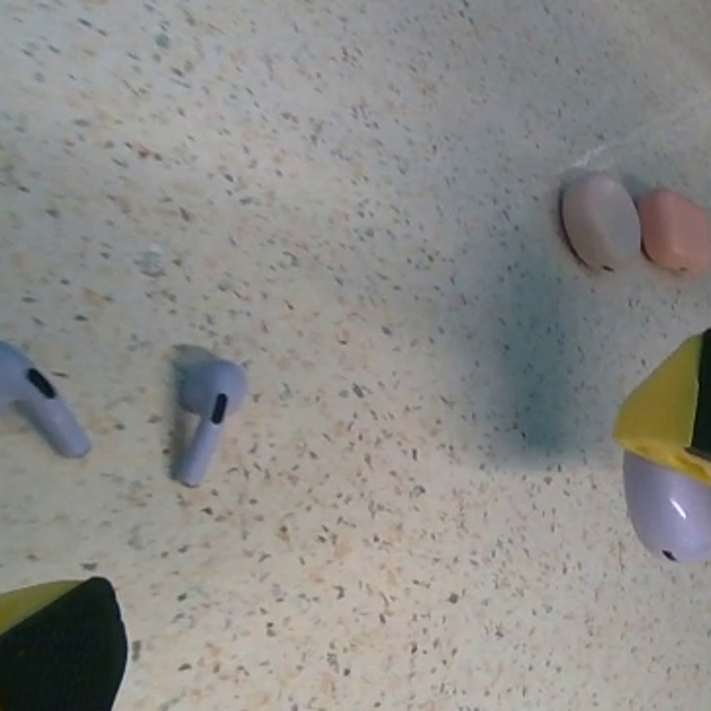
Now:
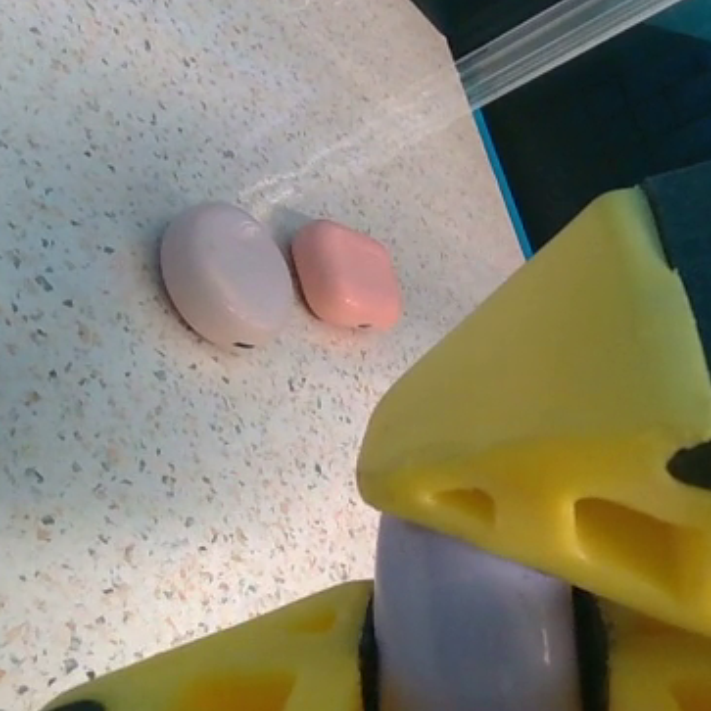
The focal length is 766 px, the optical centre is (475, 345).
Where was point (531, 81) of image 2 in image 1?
out of view
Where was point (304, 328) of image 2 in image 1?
[642, 266]
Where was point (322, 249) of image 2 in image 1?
[660, 210]
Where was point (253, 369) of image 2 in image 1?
[609, 287]
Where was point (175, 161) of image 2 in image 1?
[570, 142]
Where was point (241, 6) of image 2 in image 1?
[613, 23]
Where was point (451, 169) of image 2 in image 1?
out of view
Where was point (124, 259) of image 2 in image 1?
[542, 205]
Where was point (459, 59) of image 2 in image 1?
out of view
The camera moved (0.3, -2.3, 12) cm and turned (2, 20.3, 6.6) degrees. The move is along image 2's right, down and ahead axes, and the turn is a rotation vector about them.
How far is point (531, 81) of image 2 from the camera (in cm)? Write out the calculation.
In image 1: out of view, so can't triangulate
Depth by eye ≈ 76.4 cm
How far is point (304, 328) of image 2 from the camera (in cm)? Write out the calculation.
In image 1: (642, 266)
Lens distortion: small
With the camera's turn undone = (642, 266) rotated by (-2, -20.3, -6.6) degrees = (359, 291)
Shift in x = 359 − 304 = 55 px
Pixels from centre = 359 − 475 = -116 px
Depth = (focal length × move right − pixels from centre × move ahead) ÷ shift = (766 × 0.3 − (-116) × 12) ÷ 55 = (229.8 − (-1392)) ÷ 55 = 1621.8 ÷ 55 = 29.5 cm
